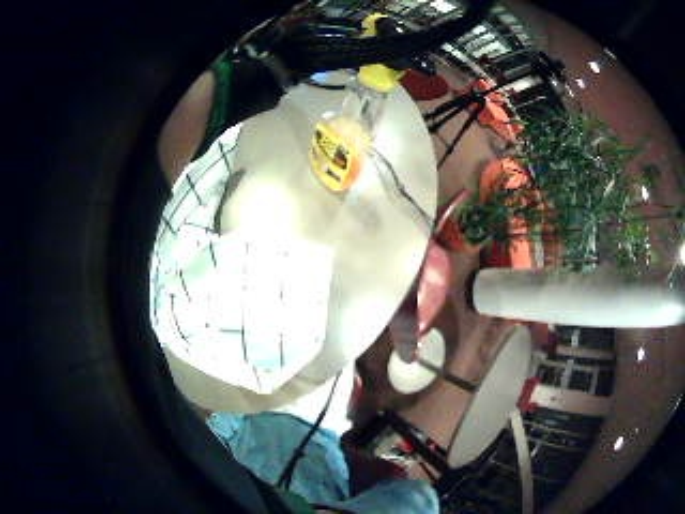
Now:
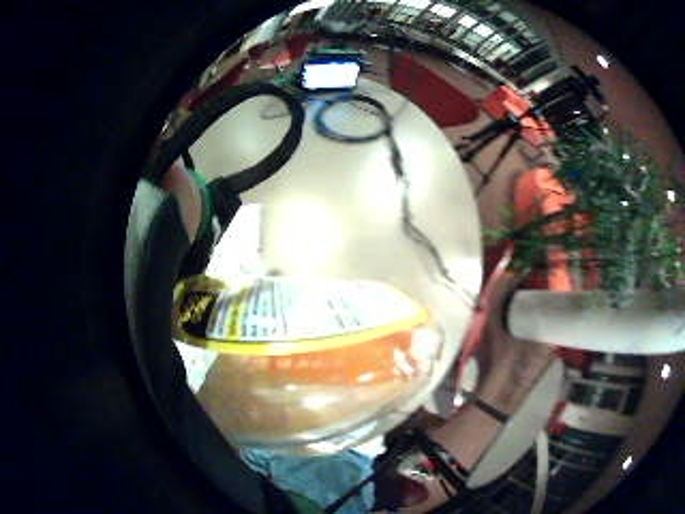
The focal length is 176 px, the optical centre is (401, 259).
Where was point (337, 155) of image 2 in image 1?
[316, 92]
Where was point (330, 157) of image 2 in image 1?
[310, 93]
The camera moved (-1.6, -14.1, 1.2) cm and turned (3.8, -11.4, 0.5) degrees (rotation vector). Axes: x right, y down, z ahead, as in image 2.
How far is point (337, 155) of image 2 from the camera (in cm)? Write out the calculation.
Match in image 1: (316, 92)
Lens distortion: too large to triangulate
Estimated depth: about 25.2 cm
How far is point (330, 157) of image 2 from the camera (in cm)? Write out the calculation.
Match in image 1: (310, 93)
Lens distortion: too large to triangulate
Estimated depth: about 24.8 cm
